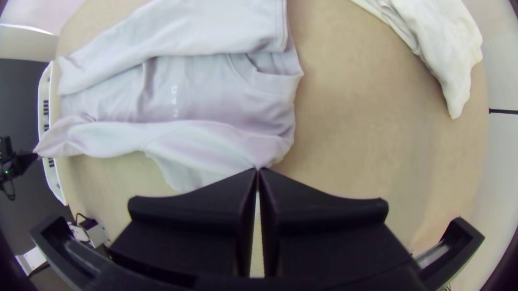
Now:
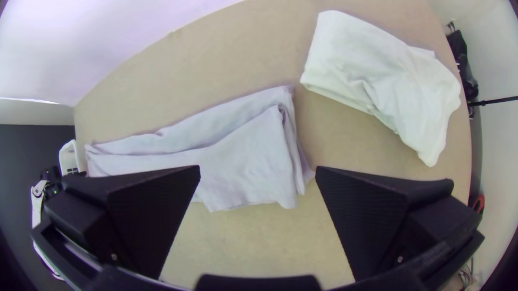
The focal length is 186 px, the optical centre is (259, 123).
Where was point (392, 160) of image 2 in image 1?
[411, 92]
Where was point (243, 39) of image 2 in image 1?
out of view
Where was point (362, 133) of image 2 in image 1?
[375, 42]
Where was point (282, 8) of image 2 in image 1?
out of view
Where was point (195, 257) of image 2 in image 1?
[130, 193]
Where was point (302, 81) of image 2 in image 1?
out of view
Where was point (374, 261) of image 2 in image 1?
on the gripper
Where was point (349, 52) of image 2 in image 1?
out of view
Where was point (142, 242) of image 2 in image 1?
on the gripper
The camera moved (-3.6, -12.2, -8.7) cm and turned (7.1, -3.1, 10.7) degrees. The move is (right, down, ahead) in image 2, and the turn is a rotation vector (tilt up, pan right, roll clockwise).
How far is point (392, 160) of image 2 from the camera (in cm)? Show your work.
Same point in image 1: (411, 92)
Lens distortion: too large to triangulate
Depth by eye ≈ 26.0 cm
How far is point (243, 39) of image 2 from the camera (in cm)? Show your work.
Same point in image 1: out of view, so can't triangulate
Depth by eye ≈ 31.7 cm
